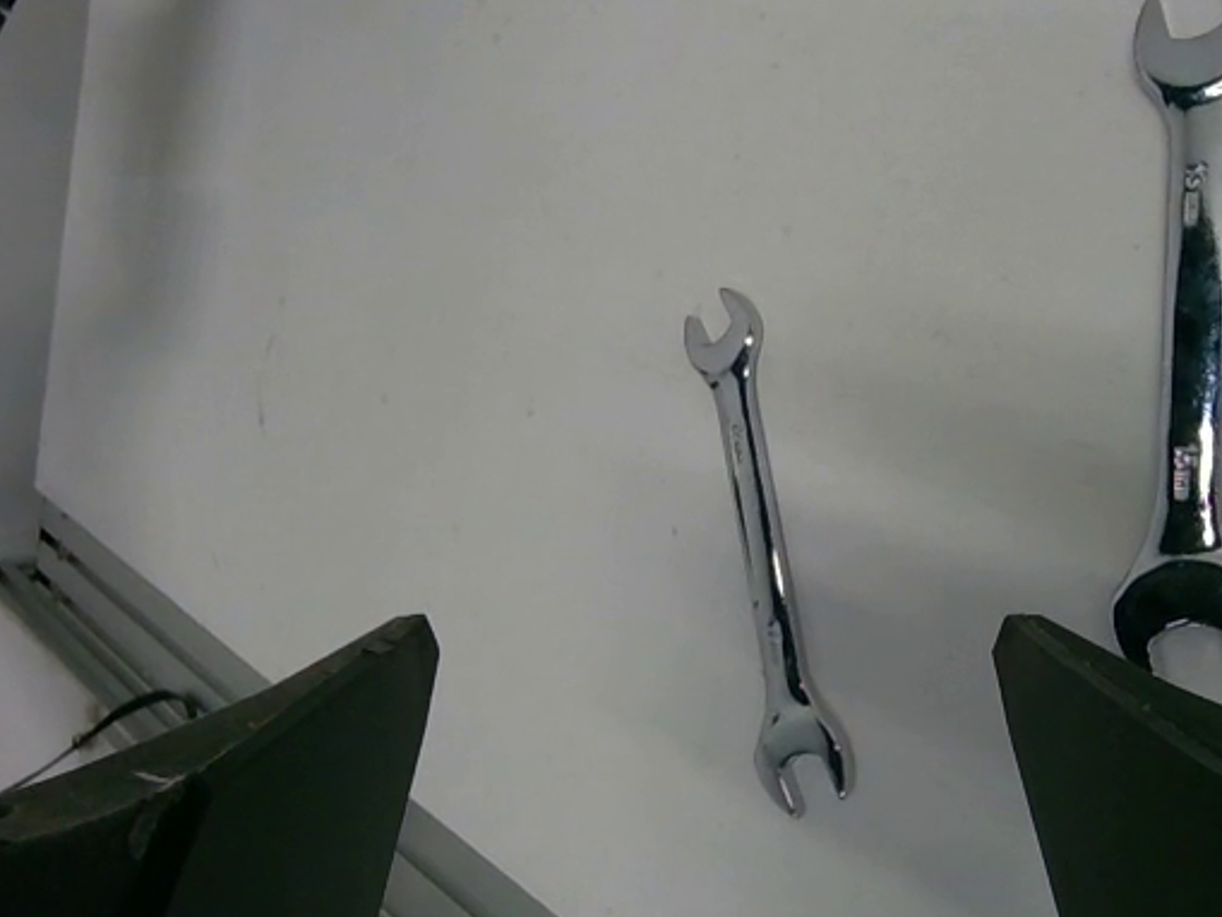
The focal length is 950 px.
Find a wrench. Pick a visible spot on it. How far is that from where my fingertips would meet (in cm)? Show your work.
Where the fingertips would meet: at (711, 639), depth: about 14.9 cm
Wrench: at (1184, 579), depth: about 20.6 cm
Forward = object depth - fingertip depth = 20.6 - 14.9 = 5.7 cm
Right of the fingertips: about 10.3 cm
Down from the fingertips: about -0.4 cm
Total distance = sqrt(forward^2 + right^2 + down^2) = sqrt(5.7^2 + 10.3^2 + (-0.4)^2) = 11.8 cm
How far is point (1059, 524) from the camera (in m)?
0.225
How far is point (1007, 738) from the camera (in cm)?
23.2
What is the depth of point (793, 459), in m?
0.269
